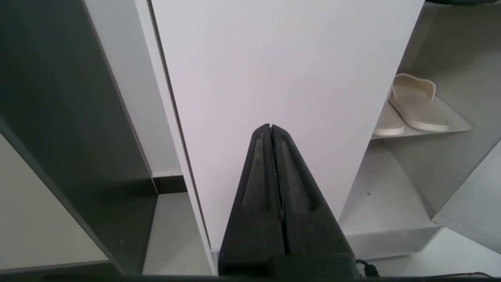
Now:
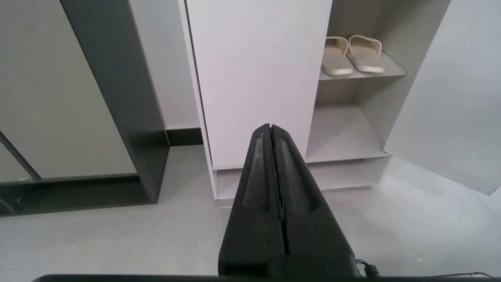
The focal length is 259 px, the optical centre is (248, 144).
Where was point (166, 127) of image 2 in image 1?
[152, 174]
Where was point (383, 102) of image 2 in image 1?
[431, 156]
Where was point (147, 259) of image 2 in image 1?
out of view
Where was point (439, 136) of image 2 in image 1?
out of view
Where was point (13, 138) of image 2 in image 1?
out of view
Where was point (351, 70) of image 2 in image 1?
[402, 129]
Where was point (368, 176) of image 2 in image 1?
[407, 244]
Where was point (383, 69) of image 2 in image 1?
[446, 127]
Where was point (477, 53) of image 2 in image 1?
out of view
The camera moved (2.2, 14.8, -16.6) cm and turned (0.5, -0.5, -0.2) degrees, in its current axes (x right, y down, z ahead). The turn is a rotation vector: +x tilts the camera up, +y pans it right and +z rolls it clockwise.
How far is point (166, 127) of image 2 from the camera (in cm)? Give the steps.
Match in image 1: (152, 174)
Lens distortion: small
Corrected for the turn = (152, 174) rotated by (-0.5, 0.5, 0.2) degrees = (154, 176)
Disparity in y = 176 − 127 = 49 px
Pixels from centre = 176 − 144 = 32 px
Depth = (focal length × move down − pixels from centre × move ahead) ÷ disparity = (259 × 14.8 − 32 × (-16.6)) ÷ 49 = (3833.2 − (-531.2)) ÷ 49 = 4364.4 ÷ 49 = 89.1 cm
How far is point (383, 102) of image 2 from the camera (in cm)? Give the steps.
Match in image 1: (431, 156)
Lens distortion: small
Corrected for the turn = (431, 156) rotated by (-0.5, 0.5, 0.2) degrees = (434, 159)
Disparity in y = 159 − 102 = 57 px
Pixels from centre = 159 − 144 = 15 px
Depth = (focal length × move down − pixels from centre × move ahead) ÷ disparity = (259 × 14.8 − 15 × (-16.6)) ÷ 57 = (3833.2 − (-249)) ÷ 57 = 4082.2 ÷ 57 = 71.6 cm
